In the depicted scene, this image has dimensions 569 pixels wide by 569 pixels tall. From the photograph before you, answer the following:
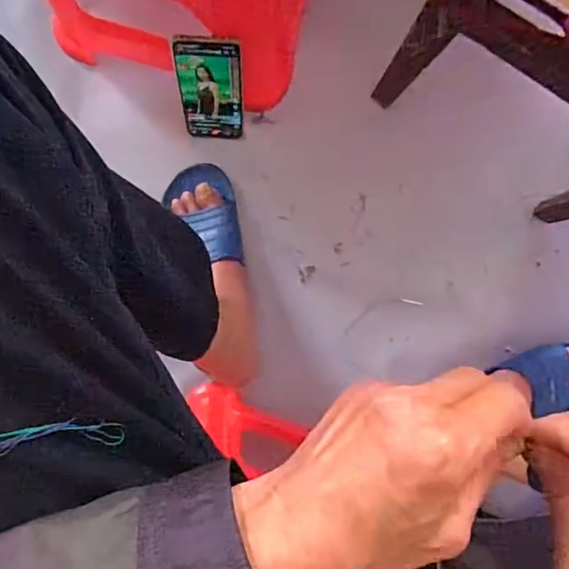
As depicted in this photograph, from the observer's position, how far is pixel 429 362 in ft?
2.331

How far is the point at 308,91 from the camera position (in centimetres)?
73.1

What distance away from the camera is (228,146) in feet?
2.352

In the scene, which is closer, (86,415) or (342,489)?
(342,489)

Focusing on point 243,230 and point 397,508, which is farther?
point 243,230

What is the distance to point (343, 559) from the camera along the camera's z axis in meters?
0.215

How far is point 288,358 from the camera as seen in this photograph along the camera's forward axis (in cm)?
71.8

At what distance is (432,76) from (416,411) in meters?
0.585

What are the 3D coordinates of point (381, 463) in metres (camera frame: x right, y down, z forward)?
(0.039, 0.073, 0.215)

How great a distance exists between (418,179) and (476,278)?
152mm

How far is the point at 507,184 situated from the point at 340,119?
23.4 centimetres

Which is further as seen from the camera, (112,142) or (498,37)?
(112,142)

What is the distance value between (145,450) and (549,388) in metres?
0.561

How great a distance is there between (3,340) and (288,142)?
52.9cm

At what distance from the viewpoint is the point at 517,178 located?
713 millimetres

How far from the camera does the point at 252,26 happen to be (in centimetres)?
60.8

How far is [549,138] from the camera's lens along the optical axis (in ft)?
2.318

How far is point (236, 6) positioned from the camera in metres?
0.581

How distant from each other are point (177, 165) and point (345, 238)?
0.814ft

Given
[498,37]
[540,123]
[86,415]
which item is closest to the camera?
[86,415]

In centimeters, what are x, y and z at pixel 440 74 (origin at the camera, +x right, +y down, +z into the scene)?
(19.5, -26.4, 69.5)

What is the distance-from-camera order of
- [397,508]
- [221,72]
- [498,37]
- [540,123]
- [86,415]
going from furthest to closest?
[540,123] → [221,72] → [498,37] → [86,415] → [397,508]

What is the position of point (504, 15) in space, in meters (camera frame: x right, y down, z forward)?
(0.178, -0.219, 0.454)
